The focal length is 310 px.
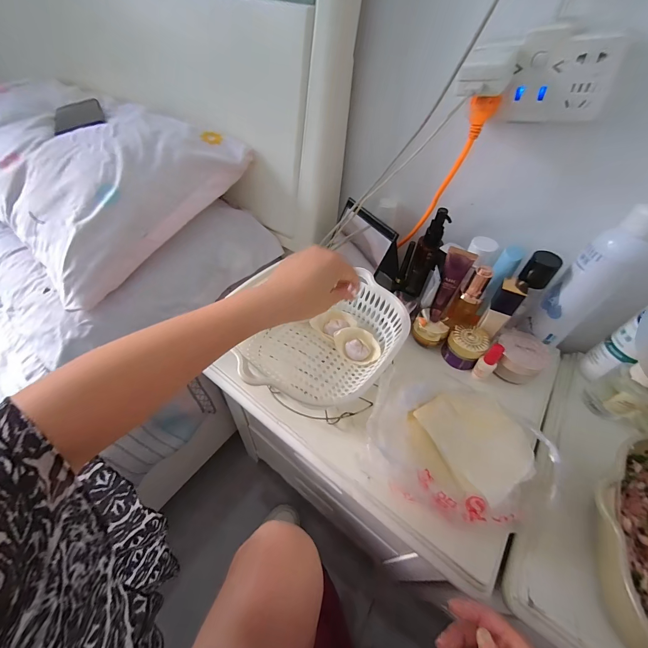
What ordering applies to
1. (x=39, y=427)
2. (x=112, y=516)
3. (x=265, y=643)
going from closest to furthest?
(x=39, y=427), (x=265, y=643), (x=112, y=516)

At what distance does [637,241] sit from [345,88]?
0.424 meters

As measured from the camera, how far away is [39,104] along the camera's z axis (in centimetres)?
60.2

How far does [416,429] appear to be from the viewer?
1.131 ft

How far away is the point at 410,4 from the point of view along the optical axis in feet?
1.235

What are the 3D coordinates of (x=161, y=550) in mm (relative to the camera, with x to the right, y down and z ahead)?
(-208, 290, 393)

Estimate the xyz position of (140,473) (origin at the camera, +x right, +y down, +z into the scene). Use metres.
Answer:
(-0.319, 0.260, 0.533)

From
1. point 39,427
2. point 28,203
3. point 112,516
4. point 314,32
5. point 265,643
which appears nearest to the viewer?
point 39,427

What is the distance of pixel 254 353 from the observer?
0.429 m

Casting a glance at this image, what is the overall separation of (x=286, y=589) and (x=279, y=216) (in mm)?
538

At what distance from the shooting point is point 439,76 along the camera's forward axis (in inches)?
16.13

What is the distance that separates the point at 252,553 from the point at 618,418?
49.6cm

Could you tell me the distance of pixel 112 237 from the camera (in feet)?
1.384

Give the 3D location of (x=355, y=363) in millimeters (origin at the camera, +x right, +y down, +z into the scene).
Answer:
(44, 56, 428)

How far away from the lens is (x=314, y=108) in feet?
1.462

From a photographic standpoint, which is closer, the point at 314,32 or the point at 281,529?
the point at 281,529

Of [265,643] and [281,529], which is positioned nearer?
[265,643]

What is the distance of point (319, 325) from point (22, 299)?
463 millimetres

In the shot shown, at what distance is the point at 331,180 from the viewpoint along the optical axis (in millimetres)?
538

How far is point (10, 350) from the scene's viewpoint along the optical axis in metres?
0.477

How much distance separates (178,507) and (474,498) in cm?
70.9

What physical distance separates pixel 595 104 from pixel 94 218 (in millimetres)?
608

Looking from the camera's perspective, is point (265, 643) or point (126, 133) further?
point (126, 133)
